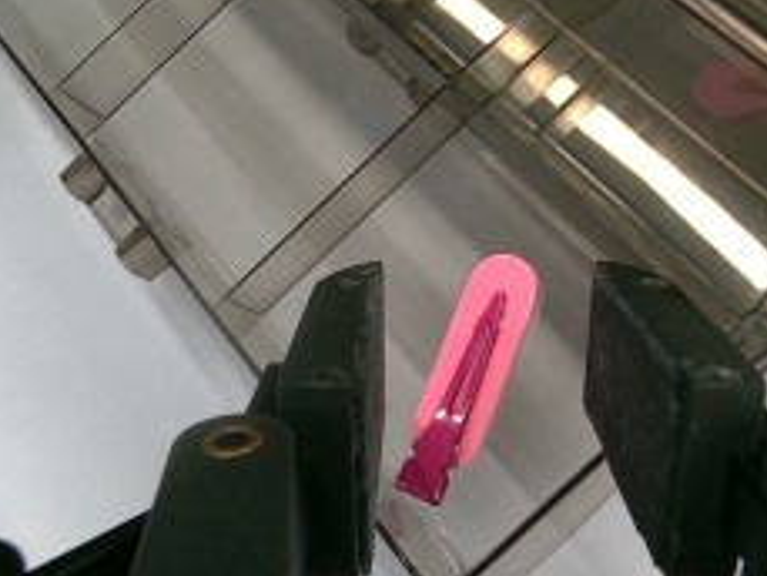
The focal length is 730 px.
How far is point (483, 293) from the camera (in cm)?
14.8
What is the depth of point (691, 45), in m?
0.199
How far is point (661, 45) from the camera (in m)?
0.201
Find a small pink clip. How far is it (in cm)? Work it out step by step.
Location: (494, 313)
Edges: (423, 496), (514, 259)
Apparent span = √((514 - 423)² + (496 - 259)²) = 254 px
True span ≈ 5.0 cm
Distance from the camera = focal length × true span / apparent span = 730 × 5.0 / 254 = 14.4 cm
